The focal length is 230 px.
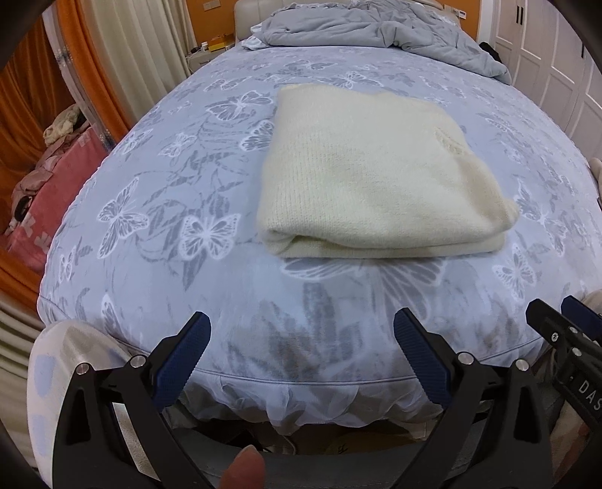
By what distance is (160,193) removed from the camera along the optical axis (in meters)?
0.26

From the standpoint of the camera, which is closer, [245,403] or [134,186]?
[245,403]

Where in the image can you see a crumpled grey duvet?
[380,29]

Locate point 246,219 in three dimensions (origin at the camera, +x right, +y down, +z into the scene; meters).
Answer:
(-0.052, -0.024, 0.222)

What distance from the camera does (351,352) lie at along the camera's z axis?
0.16 m

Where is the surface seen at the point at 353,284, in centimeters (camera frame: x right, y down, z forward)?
(4.2, 3.2, 17.9)

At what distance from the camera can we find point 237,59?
0.68m

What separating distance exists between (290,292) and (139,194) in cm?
26.1

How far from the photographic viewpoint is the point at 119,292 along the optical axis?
190mm

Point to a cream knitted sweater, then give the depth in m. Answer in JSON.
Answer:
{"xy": [372, 176], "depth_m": 0.155}

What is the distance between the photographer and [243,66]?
584mm

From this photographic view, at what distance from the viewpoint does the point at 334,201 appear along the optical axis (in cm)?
15.0

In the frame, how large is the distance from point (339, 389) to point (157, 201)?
0.948 feet

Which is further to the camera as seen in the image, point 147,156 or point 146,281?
point 147,156

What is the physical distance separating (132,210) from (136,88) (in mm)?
1375

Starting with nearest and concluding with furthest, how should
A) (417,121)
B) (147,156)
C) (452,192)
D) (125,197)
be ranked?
(452,192) < (417,121) < (125,197) < (147,156)

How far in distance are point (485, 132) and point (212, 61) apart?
1.10m

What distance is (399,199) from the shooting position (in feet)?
0.49

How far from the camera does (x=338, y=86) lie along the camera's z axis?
404 millimetres

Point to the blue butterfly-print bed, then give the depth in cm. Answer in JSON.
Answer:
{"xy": [180, 196], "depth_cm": 25.1}
